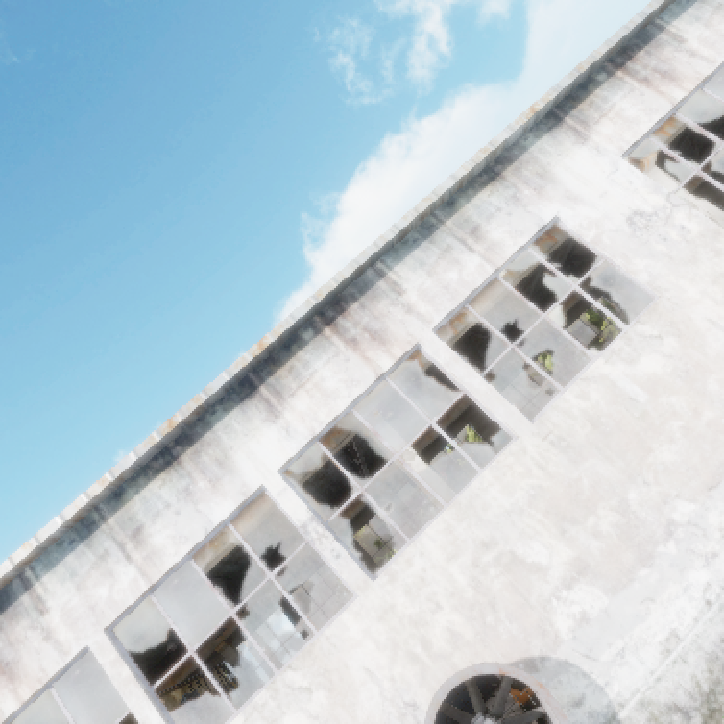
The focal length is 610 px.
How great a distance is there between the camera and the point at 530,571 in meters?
10.8

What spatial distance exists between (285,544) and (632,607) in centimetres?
2056

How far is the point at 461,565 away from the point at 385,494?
15600 mm

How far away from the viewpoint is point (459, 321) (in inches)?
610

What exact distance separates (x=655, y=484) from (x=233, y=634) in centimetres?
2230

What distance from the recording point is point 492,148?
13.2 metres

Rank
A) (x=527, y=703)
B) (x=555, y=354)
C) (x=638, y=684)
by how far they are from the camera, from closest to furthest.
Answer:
(x=638, y=684)
(x=527, y=703)
(x=555, y=354)

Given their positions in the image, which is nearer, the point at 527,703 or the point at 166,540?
the point at 166,540

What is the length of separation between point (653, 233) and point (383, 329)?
19.2ft

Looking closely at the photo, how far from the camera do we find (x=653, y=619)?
1044 centimetres

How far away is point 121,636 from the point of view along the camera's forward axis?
13478mm

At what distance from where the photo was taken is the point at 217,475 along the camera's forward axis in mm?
11617

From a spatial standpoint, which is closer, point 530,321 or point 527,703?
point 527,703

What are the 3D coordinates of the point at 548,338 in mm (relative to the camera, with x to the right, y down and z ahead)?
(8372, -1075, 28290)

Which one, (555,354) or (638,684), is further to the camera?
(555,354)

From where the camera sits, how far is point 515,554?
10.9 metres

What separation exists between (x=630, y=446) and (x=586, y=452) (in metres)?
0.79

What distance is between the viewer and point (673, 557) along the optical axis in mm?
10733

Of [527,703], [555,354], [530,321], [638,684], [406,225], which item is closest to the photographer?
[638,684]

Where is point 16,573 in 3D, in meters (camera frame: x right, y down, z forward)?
(-6.39, 3.88, 11.11)

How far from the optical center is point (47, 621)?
1091 cm

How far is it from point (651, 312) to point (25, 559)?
12657mm

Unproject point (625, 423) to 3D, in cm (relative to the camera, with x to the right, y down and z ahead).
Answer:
(478, 111, 1152)
